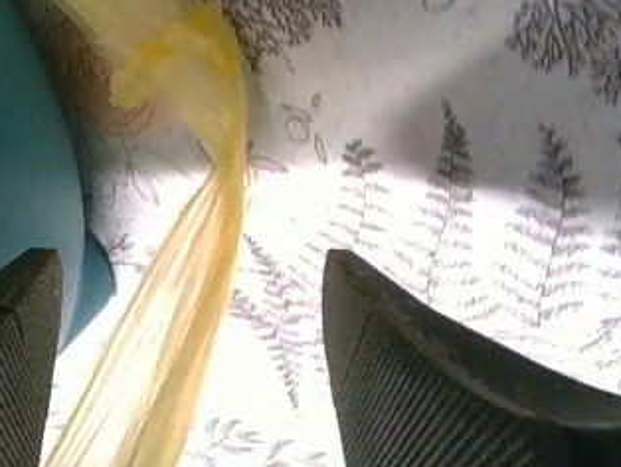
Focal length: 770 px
<question>Measure the straight-line distance from the spot at x=548, y=32 to the spot at x=244, y=305. In cm, please.</question>
<answer>About 11.0cm.</answer>
<question>Measure the straight-line distance from the spot at x=354, y=64 to the spot at x=72, y=10. In cm, please.</question>
<answer>About 6.7cm.</answer>
<question>Measure the straight-line distance from the spot at x=325, y=101 to the spot at x=475, y=390. In cm, please.</question>
<answer>About 9.4cm.</answer>
<question>Find the distance between the spot at x=354, y=64 and the camera. In cm, please.</question>
<answer>About 15.7cm.</answer>
